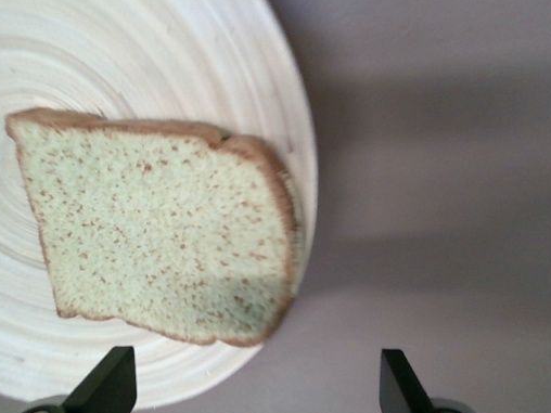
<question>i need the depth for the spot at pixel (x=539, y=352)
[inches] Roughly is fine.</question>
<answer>Its depth is about 10 in.</answer>
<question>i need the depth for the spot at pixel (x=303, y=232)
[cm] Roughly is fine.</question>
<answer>The depth is 18 cm.</answer>
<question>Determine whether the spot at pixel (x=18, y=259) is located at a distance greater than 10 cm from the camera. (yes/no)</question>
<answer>Yes</answer>
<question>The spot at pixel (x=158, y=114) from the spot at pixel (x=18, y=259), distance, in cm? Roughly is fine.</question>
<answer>It comes to 14 cm.</answer>
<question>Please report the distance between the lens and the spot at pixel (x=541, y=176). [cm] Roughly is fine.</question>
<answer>The camera is 20 cm from the spot at pixel (x=541, y=176).</answer>
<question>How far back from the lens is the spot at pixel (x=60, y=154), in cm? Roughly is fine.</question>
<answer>About 20 cm.</answer>
